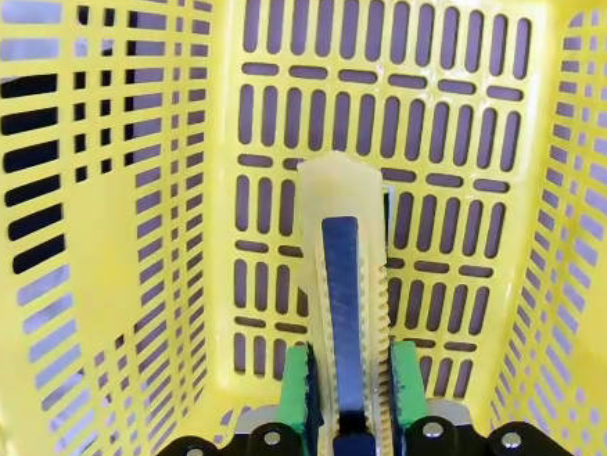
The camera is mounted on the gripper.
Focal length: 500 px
What's the distance from my viewpoint to the spot at pixel (222, 186)?
A: 16.8 cm
B: 29.7 cm
-> B
Need depth of the spot at pixel (604, 119) from the camera.
A: 73.7 cm
B: 9.8 cm
C: 37.6 cm
D: 19.2 cm
-> D
The spot at pixel (591, 167) is how far from the camera?
A: 31.3 cm
B: 13.2 cm
C: 20.4 cm
-> C
Looking at this photo, what's the depth of the spot at pixel (600, 288)?
A: 18.9 cm
B: 12.4 cm
-> A
Range to the spot at pixel (186, 452)?
A: 14.0 cm
B: 9.9 cm
-> B
What's the camera's distance to the spot at pixel (169, 158)?
A: 24.4 cm
B: 98.4 cm
C: 49.0 cm
-> A
